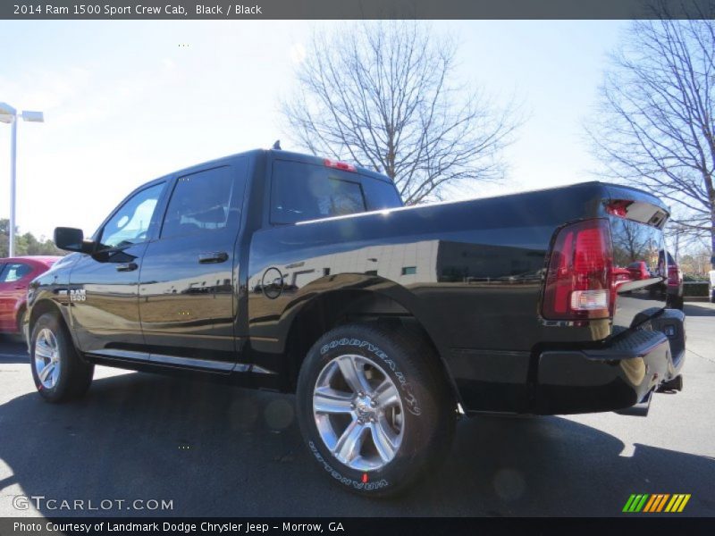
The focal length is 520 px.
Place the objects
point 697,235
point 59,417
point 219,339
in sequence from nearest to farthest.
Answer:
point 219,339, point 59,417, point 697,235

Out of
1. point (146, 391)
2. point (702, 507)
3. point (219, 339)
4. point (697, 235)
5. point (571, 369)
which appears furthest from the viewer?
point (697, 235)

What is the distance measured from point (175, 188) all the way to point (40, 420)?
2.14 metres

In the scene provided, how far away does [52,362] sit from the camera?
473 centimetres

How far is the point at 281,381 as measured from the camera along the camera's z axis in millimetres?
3041

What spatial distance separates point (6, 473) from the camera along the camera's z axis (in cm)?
304

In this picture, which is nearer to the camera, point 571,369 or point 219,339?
point 571,369

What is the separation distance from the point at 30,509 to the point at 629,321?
9.95ft

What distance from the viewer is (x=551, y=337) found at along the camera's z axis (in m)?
2.10

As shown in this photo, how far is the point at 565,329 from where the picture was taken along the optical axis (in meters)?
2.07

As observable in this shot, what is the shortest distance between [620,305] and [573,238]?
1.32ft

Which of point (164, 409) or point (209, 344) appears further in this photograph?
point (164, 409)

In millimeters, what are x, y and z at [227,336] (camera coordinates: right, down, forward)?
(-802, 422, 3205)

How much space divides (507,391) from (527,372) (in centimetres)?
13

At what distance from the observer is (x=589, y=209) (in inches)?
82.9

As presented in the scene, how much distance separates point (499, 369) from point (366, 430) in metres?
0.82

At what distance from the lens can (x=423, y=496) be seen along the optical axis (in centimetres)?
263

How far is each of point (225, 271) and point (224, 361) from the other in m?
0.57

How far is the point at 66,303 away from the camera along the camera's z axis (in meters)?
4.54

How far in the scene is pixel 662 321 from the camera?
286 cm

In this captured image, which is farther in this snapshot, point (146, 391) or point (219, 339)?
point (146, 391)

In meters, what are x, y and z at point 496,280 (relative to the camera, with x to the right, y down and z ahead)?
(0.58, 0.05, 2.19)

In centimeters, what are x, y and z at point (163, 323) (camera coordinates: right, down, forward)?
(-136, 39, 362)
